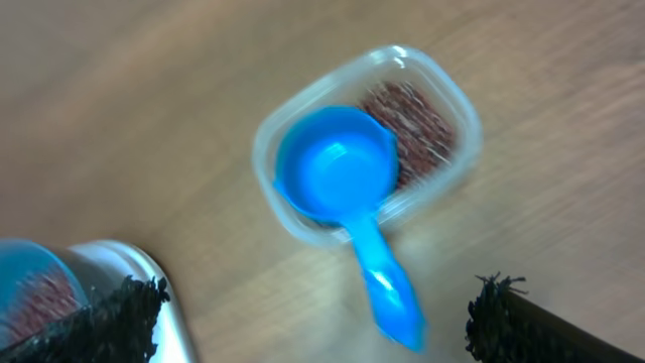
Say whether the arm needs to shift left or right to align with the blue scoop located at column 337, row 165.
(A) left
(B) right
(B)
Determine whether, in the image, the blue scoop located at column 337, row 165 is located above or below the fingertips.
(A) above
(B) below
(A)
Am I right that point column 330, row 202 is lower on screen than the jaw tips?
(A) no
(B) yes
(A)
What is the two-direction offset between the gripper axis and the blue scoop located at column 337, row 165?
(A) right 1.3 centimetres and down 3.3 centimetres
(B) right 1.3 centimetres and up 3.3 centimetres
(A)
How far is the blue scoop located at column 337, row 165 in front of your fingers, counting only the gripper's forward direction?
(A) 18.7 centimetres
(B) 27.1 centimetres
(A)
